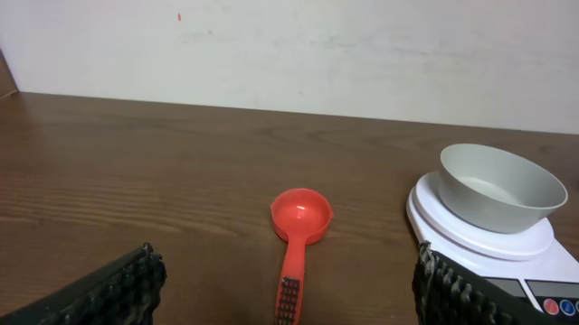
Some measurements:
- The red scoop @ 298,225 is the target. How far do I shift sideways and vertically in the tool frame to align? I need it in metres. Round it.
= 0.01 right / 0.13 down
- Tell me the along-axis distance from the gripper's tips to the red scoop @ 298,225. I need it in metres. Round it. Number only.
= 0.19
